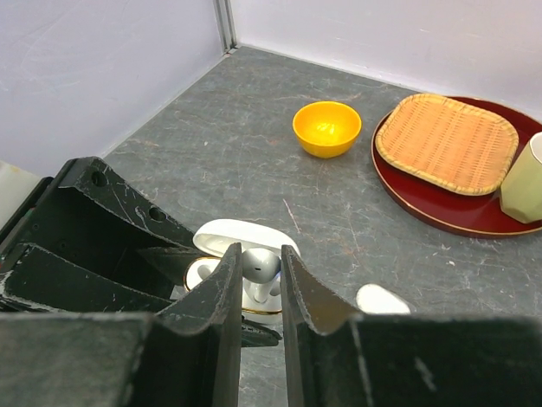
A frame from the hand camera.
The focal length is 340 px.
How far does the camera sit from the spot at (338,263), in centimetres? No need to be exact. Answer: Looks like 47 centimetres.
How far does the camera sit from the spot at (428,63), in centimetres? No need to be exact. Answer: Looks like 67 centimetres.
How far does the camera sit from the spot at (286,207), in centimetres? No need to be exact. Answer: Looks like 53 centimetres.
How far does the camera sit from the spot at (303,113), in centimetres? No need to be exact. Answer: Looks like 58 centimetres.
